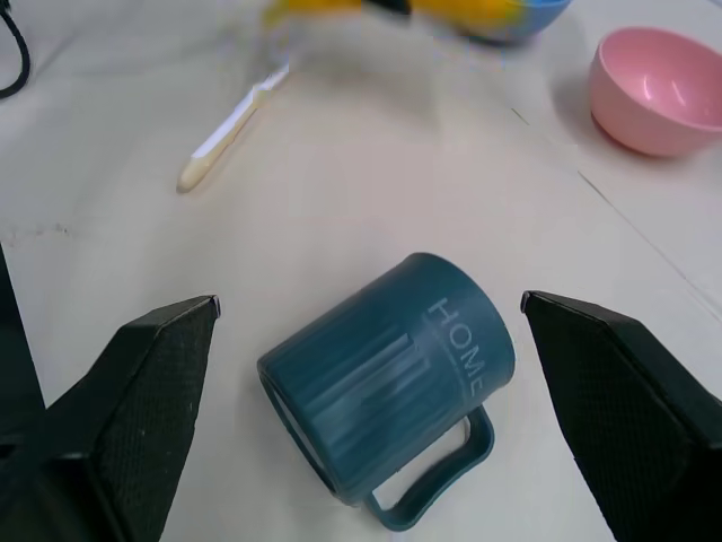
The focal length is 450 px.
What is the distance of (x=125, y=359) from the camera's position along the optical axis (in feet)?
0.22

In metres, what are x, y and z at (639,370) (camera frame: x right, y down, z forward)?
(0.042, 0.015, 0.065)

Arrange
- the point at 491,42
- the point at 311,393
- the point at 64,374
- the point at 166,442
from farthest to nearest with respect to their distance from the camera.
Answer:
the point at 491,42
the point at 64,374
the point at 311,393
the point at 166,442

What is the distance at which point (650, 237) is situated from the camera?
1.076 feet

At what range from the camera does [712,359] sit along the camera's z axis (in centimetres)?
28.1

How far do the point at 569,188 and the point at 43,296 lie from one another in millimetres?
366

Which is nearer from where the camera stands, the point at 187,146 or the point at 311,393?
the point at 311,393

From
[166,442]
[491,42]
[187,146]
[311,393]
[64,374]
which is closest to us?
[166,442]

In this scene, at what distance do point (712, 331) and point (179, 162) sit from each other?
380 millimetres

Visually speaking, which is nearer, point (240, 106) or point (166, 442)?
point (166, 442)

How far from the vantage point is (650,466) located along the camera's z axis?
0.203 feet

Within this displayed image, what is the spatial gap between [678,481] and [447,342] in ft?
0.43

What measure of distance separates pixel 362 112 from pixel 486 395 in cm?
24.7

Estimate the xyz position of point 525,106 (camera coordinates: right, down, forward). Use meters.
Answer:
(0.151, -0.145, 0.391)

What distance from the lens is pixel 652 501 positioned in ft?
0.20

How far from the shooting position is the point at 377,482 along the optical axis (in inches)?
6.96

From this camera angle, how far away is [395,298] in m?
0.20

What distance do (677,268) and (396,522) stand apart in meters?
0.27

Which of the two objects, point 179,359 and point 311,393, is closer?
point 179,359

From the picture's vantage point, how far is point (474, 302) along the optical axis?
195mm

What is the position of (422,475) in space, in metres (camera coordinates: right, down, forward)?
(0.033, 0.099, 0.212)

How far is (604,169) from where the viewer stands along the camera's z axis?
1.179 ft

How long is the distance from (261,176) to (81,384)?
26.4cm
